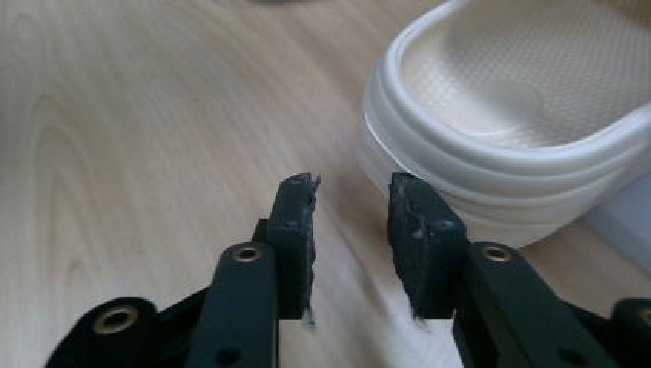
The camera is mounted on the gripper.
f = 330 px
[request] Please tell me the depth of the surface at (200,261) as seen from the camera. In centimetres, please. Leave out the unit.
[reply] 14.1
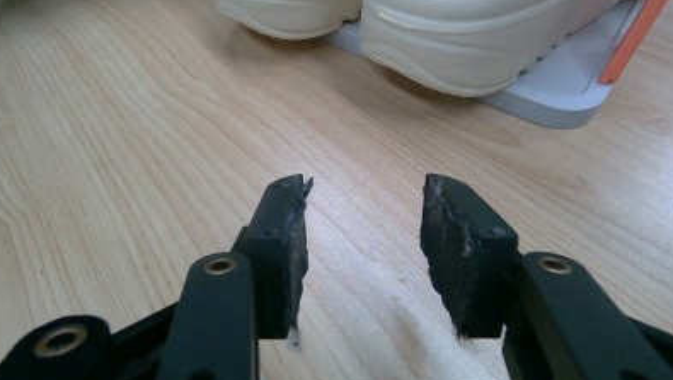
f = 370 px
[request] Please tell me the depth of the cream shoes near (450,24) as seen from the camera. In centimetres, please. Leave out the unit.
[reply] 15.1
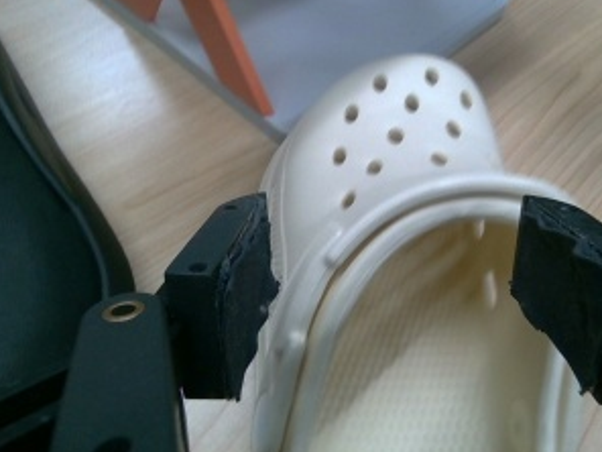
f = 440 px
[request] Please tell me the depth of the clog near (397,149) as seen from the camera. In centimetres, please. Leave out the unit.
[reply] 16.8
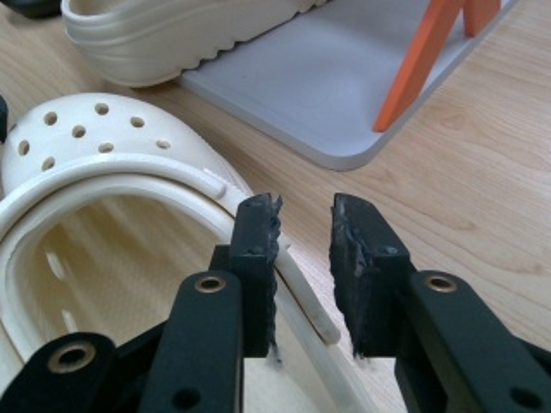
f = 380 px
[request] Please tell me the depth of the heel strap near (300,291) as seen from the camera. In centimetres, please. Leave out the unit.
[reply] 10.1
